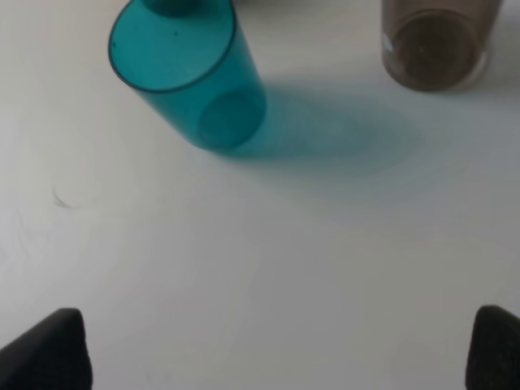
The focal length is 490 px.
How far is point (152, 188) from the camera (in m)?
0.350
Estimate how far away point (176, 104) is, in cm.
27.5
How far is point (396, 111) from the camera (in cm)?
32.3
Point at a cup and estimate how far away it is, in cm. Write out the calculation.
Pixel: (215, 97)
Edge pixels: (135, 91), (248, 50)
Apparent size = √((248 − 135)² + (91 − 50)²) = 120 px
Physical size ≈ 7.1 cm
Distance = focal length × physical size / apparent size = 490 × 7.1 / 120 = 29.0 cm
